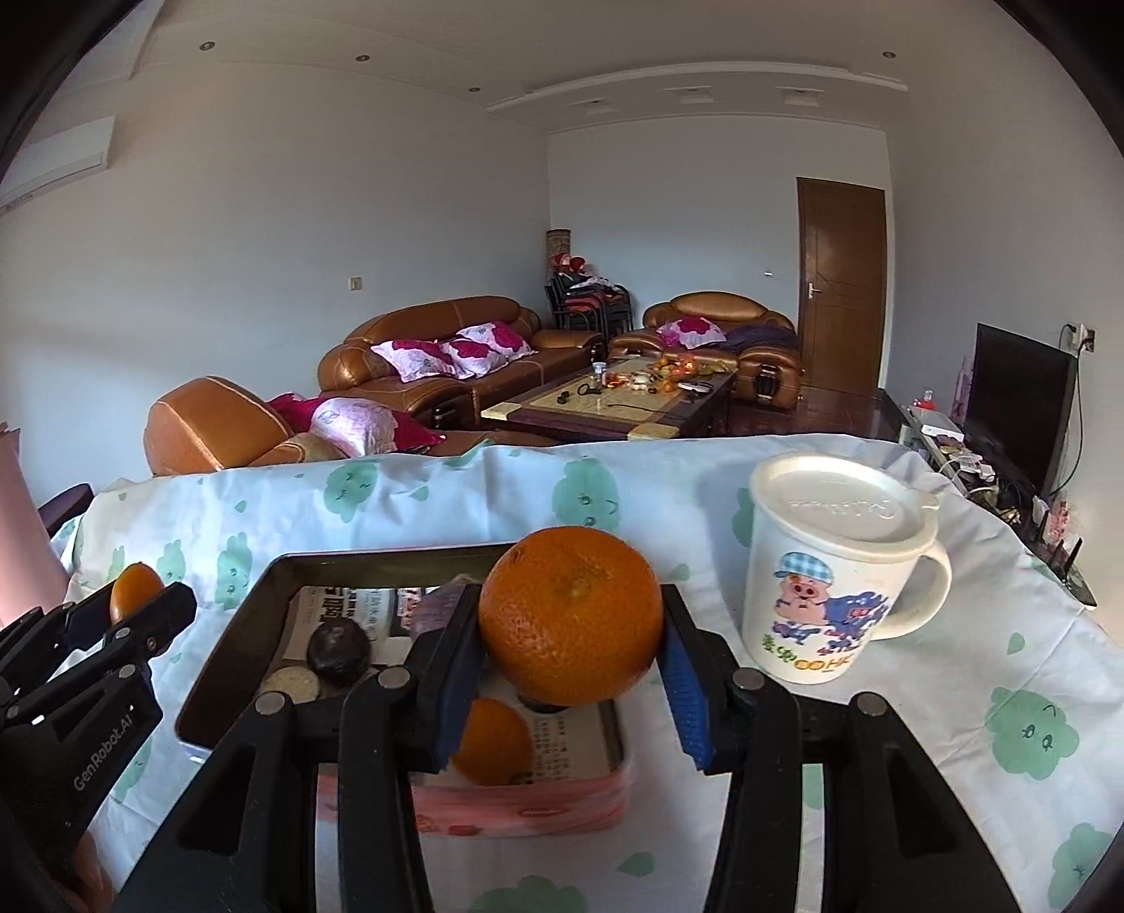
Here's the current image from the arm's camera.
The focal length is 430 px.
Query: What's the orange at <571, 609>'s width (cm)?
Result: 4.3 cm
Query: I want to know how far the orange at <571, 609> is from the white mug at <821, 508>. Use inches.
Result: 5.7 in
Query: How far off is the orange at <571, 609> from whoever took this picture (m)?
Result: 0.091 m
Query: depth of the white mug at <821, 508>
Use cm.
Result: 17.5 cm
